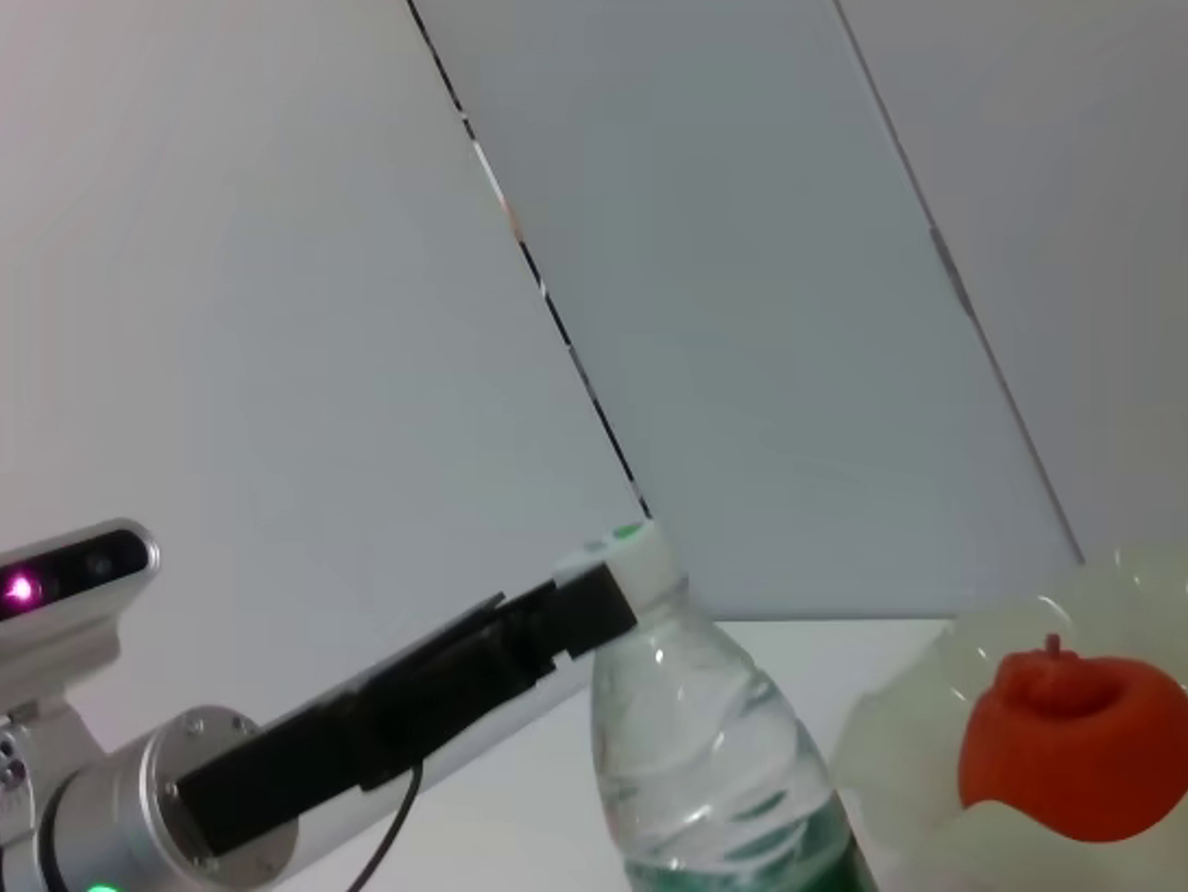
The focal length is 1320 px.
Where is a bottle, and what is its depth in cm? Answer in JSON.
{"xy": [720, 799], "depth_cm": 33.6}
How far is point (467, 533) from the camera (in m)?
0.940
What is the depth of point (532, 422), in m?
0.974
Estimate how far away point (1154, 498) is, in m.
0.597
